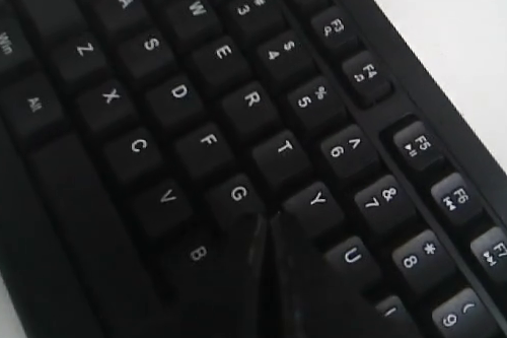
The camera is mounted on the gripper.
Question: Hey, is the hand aimed at the keyboard @ (171, 85) to within about 20 millimeters?
Answer: No.

Question: Guess how far the keyboard @ (171, 85) is from the lens. In mm, please.
Answer: 157 millimeters.

